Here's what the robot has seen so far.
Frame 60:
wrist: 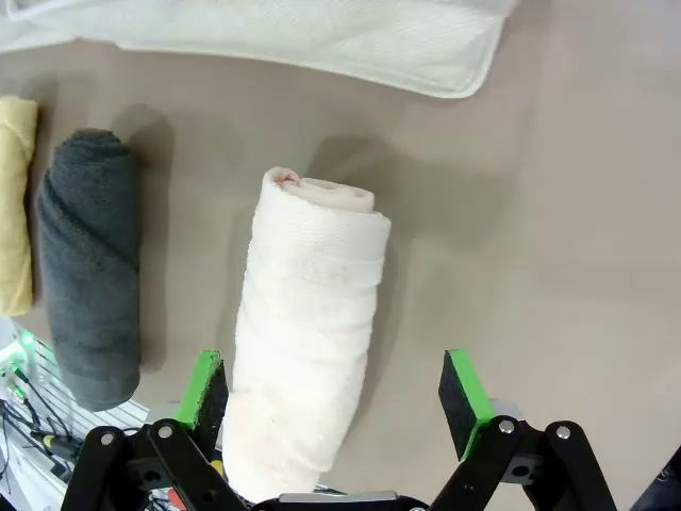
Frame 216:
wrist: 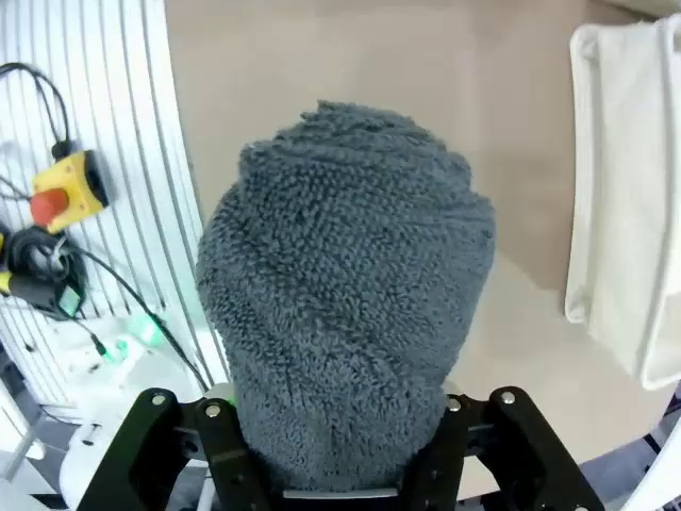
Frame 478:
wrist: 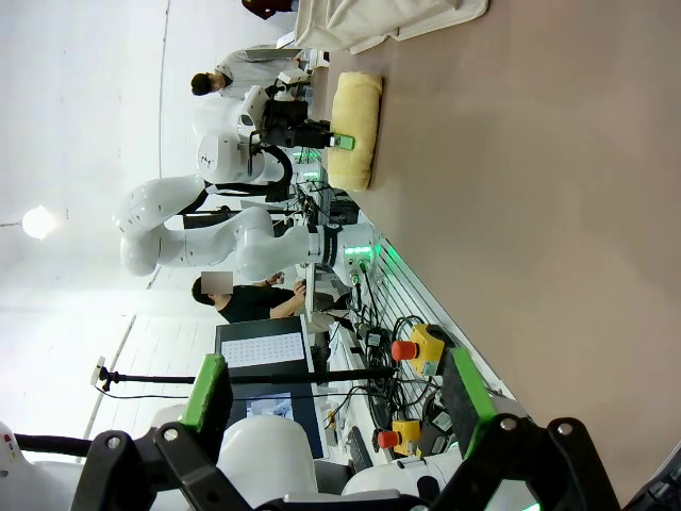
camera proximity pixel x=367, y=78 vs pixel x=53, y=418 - Pixel x=367, y=78.
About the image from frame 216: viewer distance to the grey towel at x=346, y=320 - 8.3 cm.
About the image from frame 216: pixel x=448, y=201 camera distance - 8.5 cm.
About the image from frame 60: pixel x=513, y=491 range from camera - 25.9 cm.
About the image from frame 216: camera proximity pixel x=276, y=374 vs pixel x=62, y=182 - Pixel x=276, y=374.
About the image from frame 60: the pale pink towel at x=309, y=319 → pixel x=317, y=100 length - 13.1 cm.
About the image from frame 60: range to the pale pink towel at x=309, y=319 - 18.6 cm.
